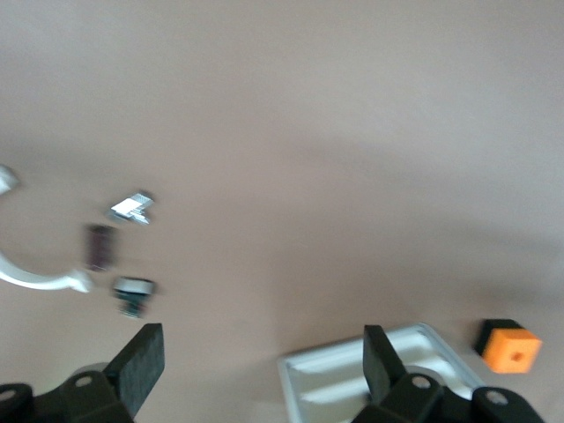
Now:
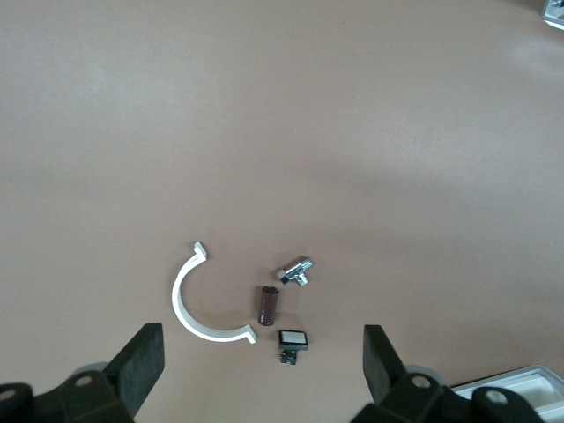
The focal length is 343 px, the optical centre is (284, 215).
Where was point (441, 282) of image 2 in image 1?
[312, 229]
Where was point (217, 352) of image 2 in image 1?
[44, 302]
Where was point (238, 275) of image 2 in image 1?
[60, 209]
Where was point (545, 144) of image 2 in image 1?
[433, 72]
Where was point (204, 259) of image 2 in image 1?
[7, 187]
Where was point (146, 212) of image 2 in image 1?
out of view
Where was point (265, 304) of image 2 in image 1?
[93, 245]
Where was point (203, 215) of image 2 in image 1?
[0, 129]
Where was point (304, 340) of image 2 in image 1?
[149, 290]
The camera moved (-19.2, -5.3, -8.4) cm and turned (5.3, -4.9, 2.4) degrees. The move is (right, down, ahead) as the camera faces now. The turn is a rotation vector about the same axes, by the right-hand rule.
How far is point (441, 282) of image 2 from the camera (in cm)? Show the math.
Same point in image 1: (312, 229)
Lens distortion: small
Without the rotation = (312, 229) rotated by (-5.3, 4.9, -2.4) degrees = (343, 259)
Shift in x = 343 − 441 = -98 px
Pixels from centre = 343 − 284 = 59 px
Depth = (focal length × move right − pixels from centre × move ahead) ÷ shift = (343 × (-19.2) − 59 × (-8.4)) ÷ (-98) = (-6585.6 − (-495.6)) ÷ (-98) = -6090 ÷ (-98) = 62.1 cm
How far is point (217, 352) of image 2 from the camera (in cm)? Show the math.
Same point in image 1: (44, 302)
Lens distortion: small
Without the rotation = (44, 302) rotated by (-5.3, 4.9, -2.4) degrees = (84, 340)
Shift in x = 84 − 217 = -133 px
Pixels from centre = 84 − 284 = -200 px
Depth = (focal length × move right − pixels from centre × move ahead) ÷ shift = (343 × (-19.2) − (-200) × (-8.4)) ÷ (-133) = (-6585.6 − 1680) ÷ (-133) = -8265.6 ÷ (-133) = 62.1 cm
